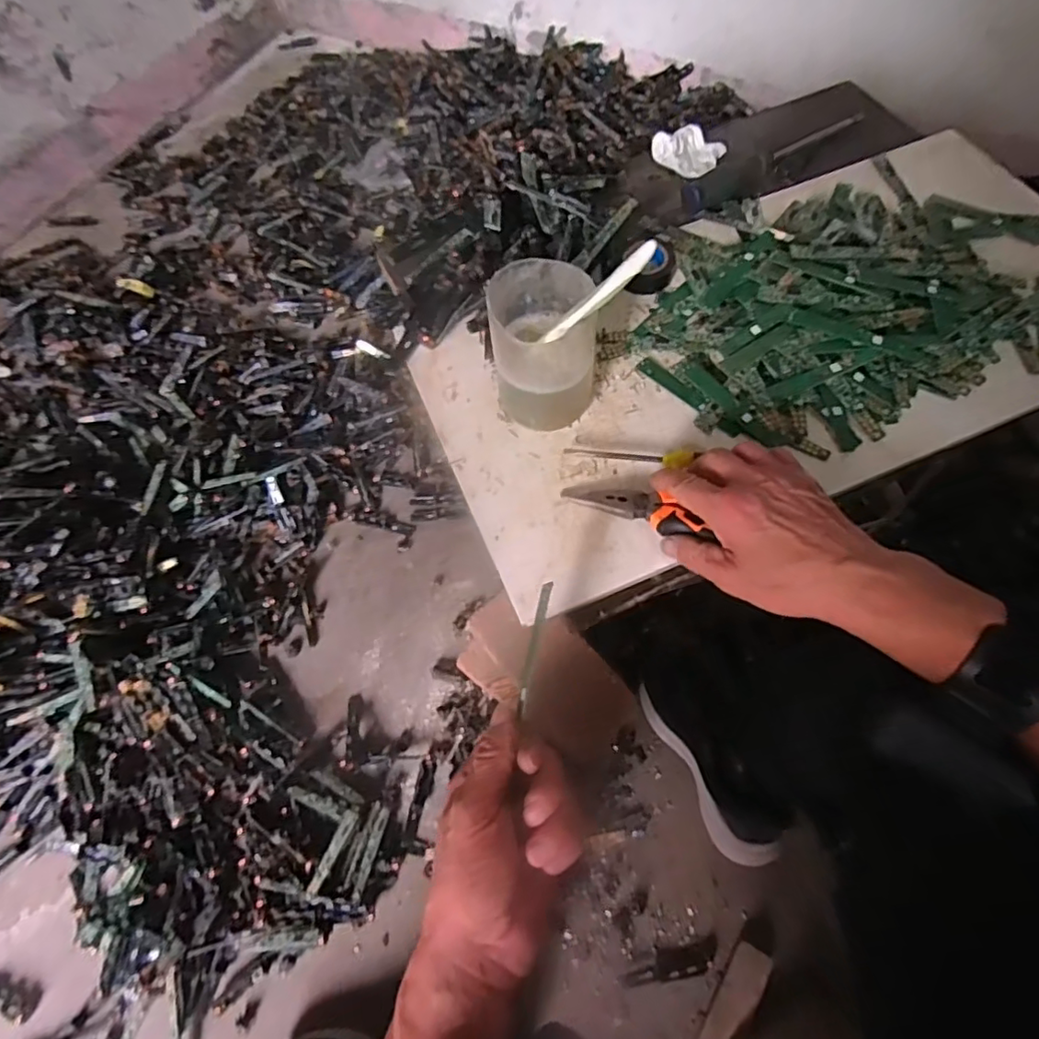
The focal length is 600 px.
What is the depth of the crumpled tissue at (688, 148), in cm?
61.0
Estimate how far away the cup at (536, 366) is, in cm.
43.8
